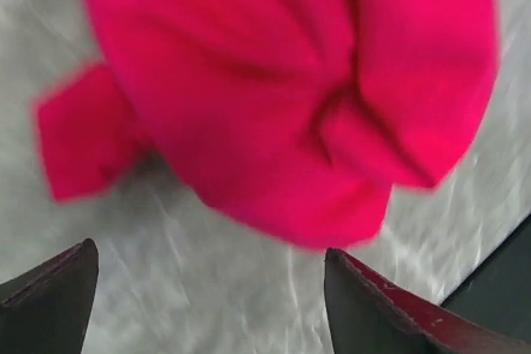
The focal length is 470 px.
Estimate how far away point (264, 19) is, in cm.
18.9
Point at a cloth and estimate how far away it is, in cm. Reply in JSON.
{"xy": [300, 55], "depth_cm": 19.4}
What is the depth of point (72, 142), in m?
0.221
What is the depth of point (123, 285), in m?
0.247
